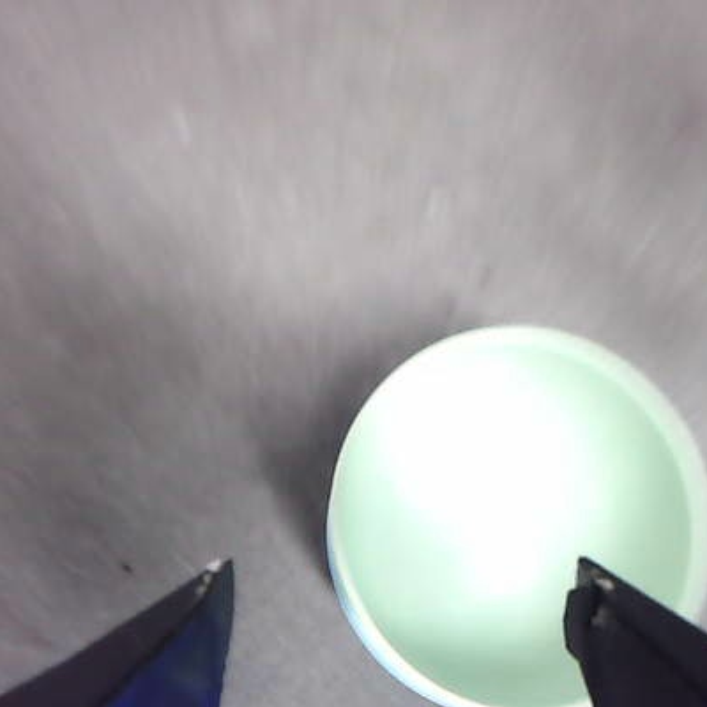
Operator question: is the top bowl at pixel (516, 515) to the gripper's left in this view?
no
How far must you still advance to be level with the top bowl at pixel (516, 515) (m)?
0.210 meters
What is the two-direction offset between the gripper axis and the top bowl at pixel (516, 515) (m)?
right: 0.051 meters; down: 0.093 meters
